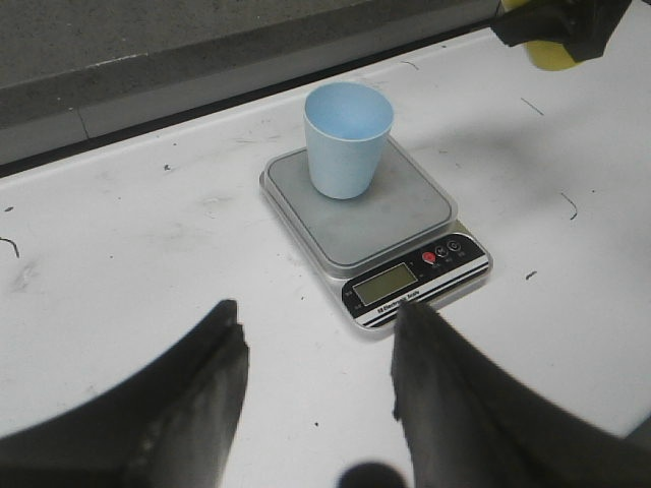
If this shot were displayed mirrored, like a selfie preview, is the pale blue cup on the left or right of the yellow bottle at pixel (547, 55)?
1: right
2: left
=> 1
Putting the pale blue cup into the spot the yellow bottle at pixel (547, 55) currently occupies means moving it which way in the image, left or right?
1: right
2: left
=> 1
